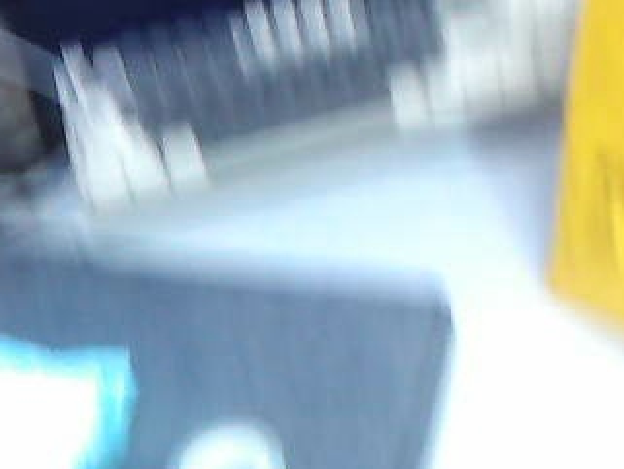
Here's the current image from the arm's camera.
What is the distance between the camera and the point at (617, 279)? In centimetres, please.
39 cm
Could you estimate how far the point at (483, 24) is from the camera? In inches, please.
23 in
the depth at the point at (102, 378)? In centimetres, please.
37 cm
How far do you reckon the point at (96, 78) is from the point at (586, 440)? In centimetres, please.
38 cm
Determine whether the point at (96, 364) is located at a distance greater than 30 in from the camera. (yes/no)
no
